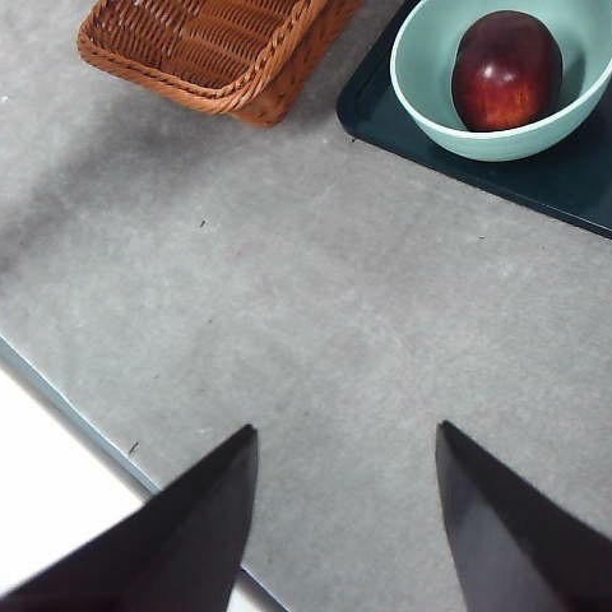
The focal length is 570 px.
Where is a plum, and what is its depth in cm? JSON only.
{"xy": [506, 69], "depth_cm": 29.7}
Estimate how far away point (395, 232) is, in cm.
35.4
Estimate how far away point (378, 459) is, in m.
0.31
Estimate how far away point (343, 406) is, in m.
0.33
